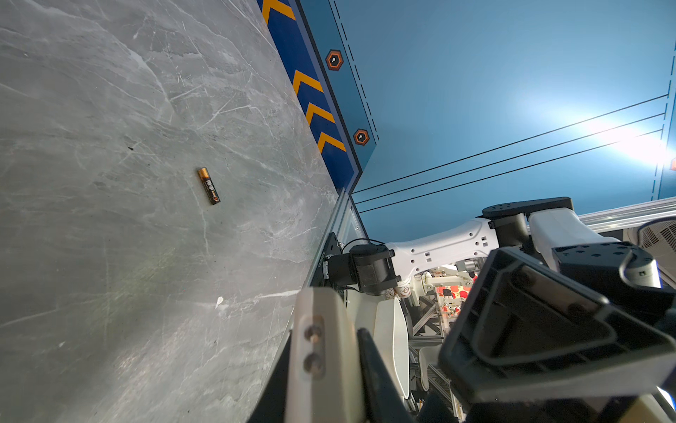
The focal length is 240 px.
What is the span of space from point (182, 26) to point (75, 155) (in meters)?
0.229

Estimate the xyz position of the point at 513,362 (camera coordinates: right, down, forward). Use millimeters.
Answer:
(66, 52, 85)

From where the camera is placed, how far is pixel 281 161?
0.465 meters

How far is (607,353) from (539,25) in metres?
0.662

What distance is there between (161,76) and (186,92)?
0.030 meters

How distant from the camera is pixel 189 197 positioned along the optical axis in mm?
271

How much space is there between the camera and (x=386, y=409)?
61mm

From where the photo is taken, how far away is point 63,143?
18.4 cm

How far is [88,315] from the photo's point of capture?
0.176m

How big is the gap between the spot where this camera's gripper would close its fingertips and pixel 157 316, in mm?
202

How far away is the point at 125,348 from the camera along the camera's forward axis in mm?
191

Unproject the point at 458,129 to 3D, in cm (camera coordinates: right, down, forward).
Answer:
(33.8, -19.0, 61.8)

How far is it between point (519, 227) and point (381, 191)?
0.395 meters

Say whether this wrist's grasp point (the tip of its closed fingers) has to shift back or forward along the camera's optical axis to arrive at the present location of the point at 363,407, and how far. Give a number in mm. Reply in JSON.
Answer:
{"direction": "back", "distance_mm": 28}

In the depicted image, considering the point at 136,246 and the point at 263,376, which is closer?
the point at 136,246

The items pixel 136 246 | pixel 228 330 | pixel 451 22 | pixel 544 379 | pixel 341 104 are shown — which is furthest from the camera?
pixel 341 104

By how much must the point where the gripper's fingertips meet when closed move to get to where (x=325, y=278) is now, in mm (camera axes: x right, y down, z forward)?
(-8, 89, 404)

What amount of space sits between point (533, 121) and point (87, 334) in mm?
829

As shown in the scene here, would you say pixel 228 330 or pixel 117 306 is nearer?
pixel 117 306

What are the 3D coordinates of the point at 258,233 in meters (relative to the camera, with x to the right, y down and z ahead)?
(-0.107, 0.037, 0.360)

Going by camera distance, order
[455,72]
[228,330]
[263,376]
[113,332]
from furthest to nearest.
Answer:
[455,72] → [263,376] → [228,330] → [113,332]

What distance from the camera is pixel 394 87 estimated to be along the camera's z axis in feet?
1.991

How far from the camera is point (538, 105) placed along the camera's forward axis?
0.553 m

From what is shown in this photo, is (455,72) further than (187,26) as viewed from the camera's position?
Yes

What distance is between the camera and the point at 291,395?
0.198 ft

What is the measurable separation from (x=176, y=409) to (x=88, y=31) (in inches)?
13.11

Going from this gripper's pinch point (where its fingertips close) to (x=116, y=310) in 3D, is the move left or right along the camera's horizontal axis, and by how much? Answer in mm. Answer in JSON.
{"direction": "left", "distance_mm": 171}
